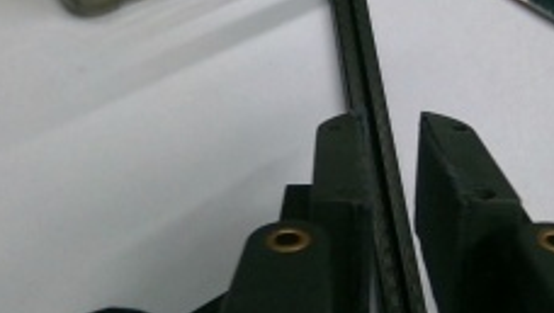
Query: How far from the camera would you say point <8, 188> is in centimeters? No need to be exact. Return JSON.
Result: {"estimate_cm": 14}
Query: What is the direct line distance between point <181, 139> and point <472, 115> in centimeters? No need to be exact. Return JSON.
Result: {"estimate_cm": 9}
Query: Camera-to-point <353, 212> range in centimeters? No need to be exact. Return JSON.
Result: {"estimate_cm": 7}
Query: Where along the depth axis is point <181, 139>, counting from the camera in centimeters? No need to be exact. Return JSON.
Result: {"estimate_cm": 15}
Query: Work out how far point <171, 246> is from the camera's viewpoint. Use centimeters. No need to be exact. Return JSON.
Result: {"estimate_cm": 14}
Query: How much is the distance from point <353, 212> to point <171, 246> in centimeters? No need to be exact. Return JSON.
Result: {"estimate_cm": 7}
